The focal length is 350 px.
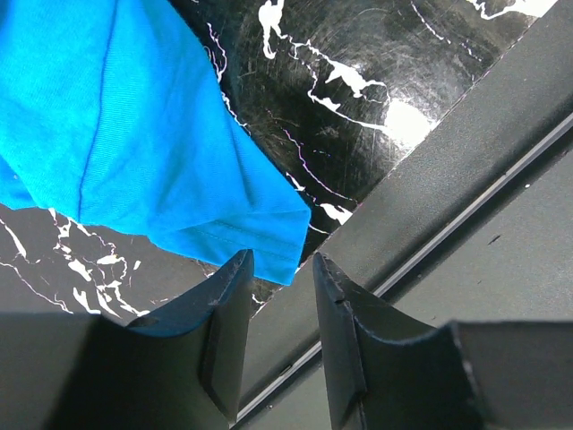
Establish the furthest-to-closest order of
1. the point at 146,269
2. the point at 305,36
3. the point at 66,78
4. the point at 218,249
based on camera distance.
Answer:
the point at 146,269 > the point at 218,249 > the point at 305,36 > the point at 66,78

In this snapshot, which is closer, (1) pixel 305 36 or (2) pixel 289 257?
(1) pixel 305 36

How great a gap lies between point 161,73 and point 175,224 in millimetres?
60

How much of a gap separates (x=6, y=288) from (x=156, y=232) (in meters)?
0.129

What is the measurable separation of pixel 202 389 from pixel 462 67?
0.140m

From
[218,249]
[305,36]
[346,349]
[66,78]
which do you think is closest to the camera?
[346,349]

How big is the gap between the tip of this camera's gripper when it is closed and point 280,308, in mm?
39

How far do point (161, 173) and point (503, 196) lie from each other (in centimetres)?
13.9

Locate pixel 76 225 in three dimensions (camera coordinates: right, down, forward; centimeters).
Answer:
(-11.1, 0.4, 18.2)

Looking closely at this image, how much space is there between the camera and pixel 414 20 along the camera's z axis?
0.131m

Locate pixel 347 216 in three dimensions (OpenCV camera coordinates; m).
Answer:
(0.027, -0.001, 0.157)

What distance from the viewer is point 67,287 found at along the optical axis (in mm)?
195

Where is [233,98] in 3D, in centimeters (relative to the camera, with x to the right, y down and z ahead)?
(-2.3, -5.2, 15.0)

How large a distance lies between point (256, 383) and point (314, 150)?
0.439ft

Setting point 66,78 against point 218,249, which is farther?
point 218,249

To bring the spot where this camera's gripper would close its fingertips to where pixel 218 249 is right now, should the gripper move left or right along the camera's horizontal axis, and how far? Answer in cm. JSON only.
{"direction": "left", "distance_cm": 3.0}

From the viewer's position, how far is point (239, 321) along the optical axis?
0.119m

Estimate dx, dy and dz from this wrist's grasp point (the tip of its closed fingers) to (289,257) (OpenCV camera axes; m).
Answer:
(0.003, -0.001, 0.014)

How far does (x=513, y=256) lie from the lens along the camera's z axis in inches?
5.88

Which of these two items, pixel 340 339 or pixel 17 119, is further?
pixel 17 119

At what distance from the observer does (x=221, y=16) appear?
0.141m

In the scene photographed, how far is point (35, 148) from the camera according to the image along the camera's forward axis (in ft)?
0.380

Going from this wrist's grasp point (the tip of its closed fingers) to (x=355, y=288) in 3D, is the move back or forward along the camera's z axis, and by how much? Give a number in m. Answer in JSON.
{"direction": "back", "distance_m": 0.045}

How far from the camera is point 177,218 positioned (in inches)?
5.71

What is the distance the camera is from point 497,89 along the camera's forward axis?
134 millimetres

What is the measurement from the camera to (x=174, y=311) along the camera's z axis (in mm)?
84

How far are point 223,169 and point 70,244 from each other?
0.344 feet
